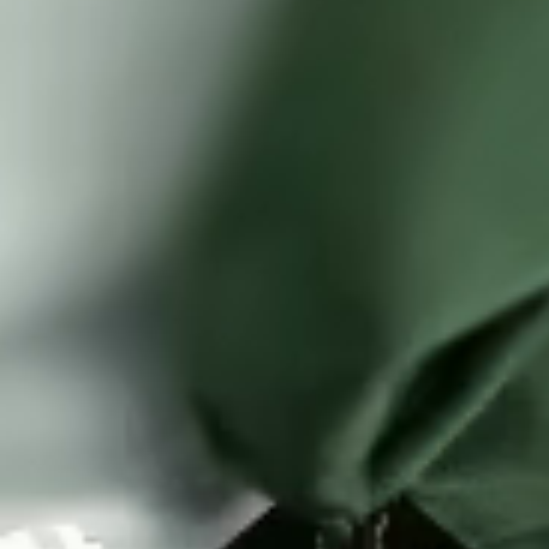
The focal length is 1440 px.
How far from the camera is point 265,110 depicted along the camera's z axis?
0.145 metres

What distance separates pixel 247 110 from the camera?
14.4 cm

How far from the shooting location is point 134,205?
14.1 centimetres

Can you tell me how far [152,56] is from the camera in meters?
0.134

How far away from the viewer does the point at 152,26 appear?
0.133 meters

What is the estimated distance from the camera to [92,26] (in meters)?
0.129

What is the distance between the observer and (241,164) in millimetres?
146

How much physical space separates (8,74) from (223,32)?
0.071 ft

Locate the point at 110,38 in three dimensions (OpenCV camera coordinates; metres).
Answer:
(-0.015, -0.021, 0.131)

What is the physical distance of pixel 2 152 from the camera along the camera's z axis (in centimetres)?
13.0

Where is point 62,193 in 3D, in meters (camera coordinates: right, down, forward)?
(-0.020, -0.008, 0.136)

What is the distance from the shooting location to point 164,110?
13.8 cm

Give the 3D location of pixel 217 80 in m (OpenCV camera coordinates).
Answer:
(-0.005, -0.019, 0.140)
